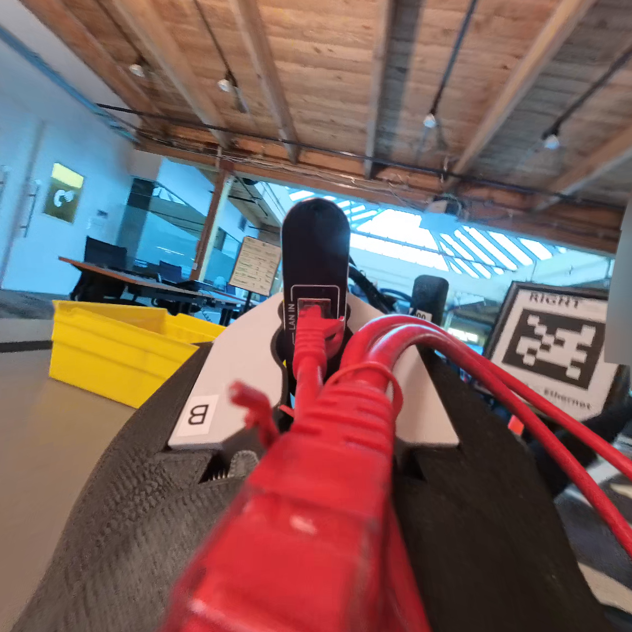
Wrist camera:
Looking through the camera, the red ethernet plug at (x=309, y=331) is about 8.6 cm away.
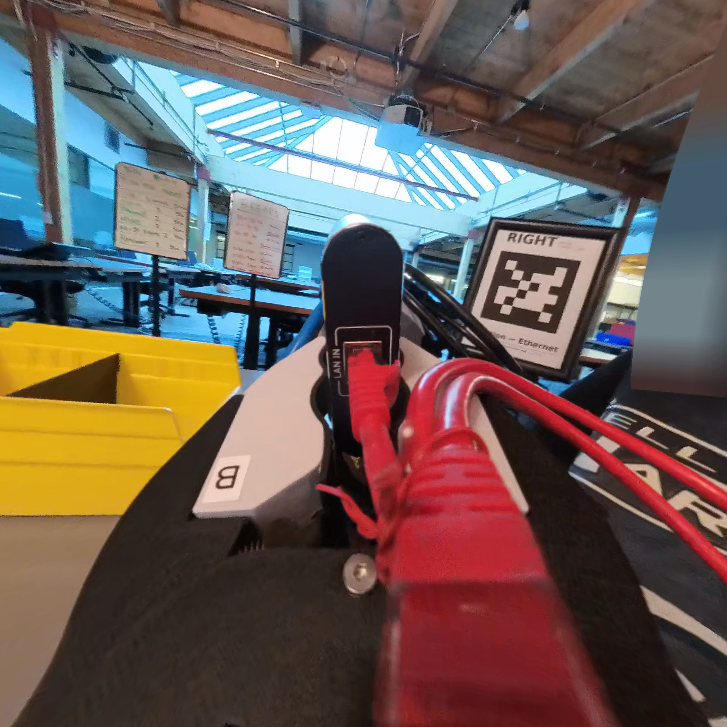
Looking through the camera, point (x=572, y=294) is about 59.3 cm away.
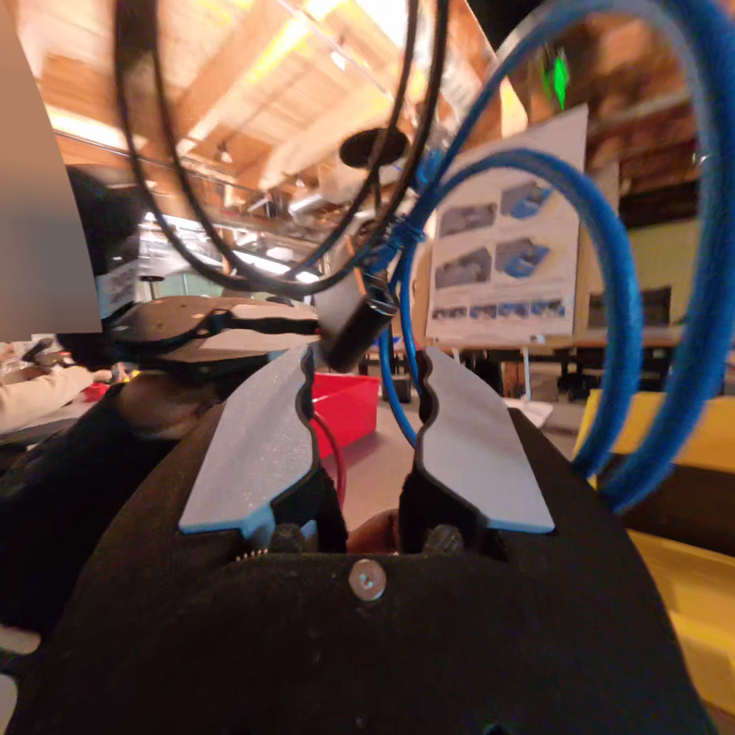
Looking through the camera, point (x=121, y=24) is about 154.0 cm away.
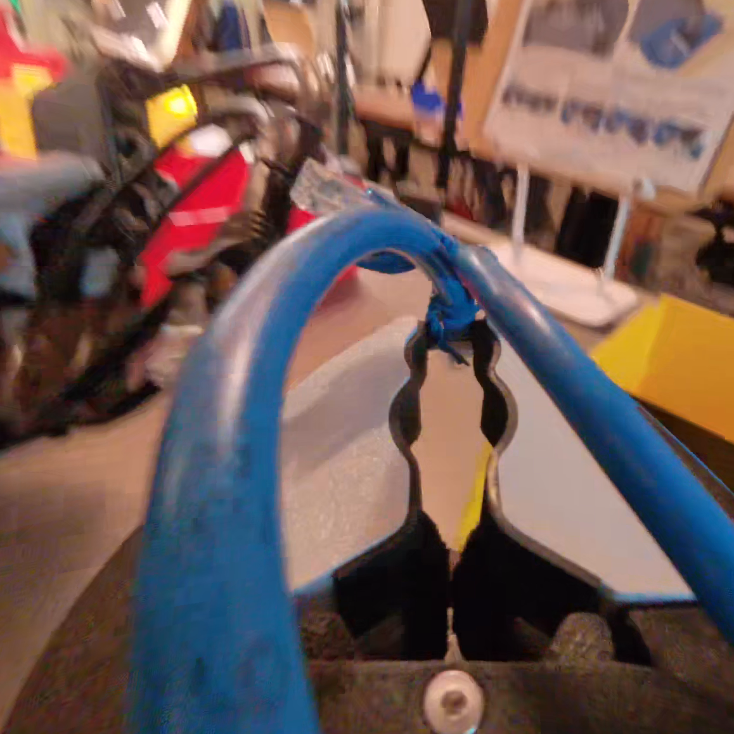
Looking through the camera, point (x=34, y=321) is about 26.6 cm away.
